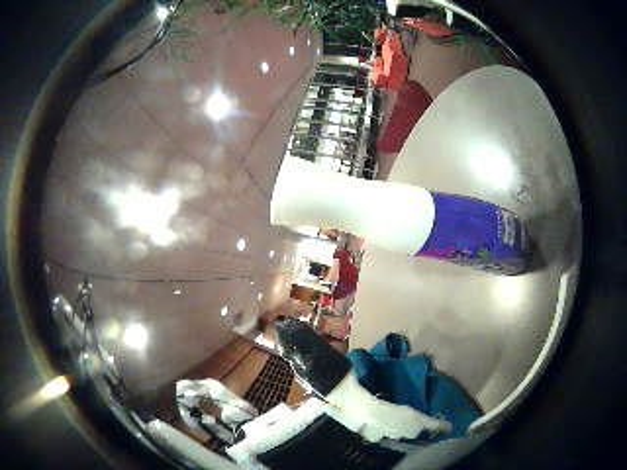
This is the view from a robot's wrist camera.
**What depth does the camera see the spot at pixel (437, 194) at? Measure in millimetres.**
approximately 80 mm

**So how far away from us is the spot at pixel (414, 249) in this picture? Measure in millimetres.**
approximately 84 mm

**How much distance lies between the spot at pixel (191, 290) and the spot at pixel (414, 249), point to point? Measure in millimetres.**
approximately 3353 mm

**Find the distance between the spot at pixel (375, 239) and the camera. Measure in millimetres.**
approximately 91 mm

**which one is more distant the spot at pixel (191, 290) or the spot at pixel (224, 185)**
the spot at pixel (224, 185)

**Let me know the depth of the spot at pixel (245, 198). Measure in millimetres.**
approximately 3402 mm

